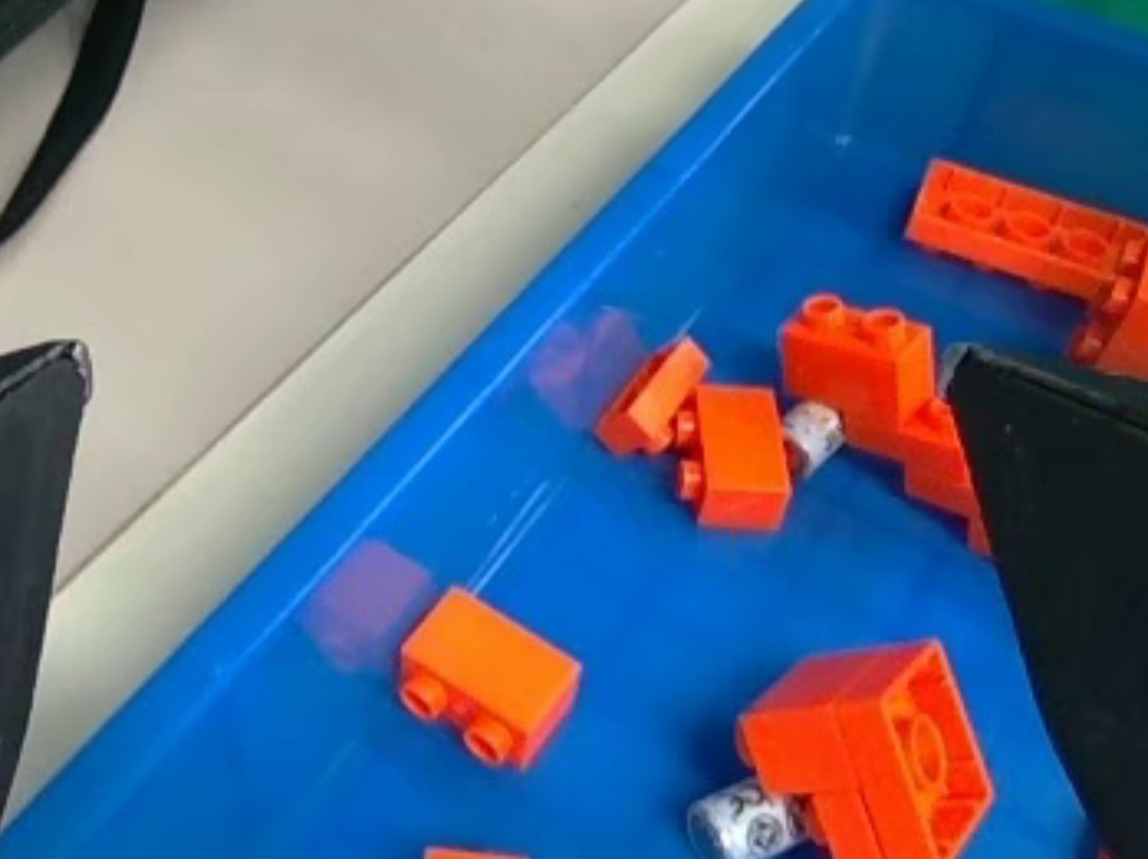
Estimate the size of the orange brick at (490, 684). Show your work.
True size ≈ 3.1 cm
Edges: (412, 633), (554, 727)
Size in the image = √((554 − 412)² + (727 − 633)²) = 170 px
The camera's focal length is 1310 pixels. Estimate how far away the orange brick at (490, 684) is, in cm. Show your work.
Depth = focal length × true size ÷ size in the image = 1310 × 3.1 ÷ 170 = 23.9 cm
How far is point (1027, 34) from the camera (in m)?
0.336
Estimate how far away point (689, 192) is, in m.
0.281
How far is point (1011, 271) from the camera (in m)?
0.331
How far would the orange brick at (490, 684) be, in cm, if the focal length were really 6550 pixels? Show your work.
Depth = focal length × true size ÷ size in the image = 6550 × 3.1 ÷ 170 = 119.4 cm
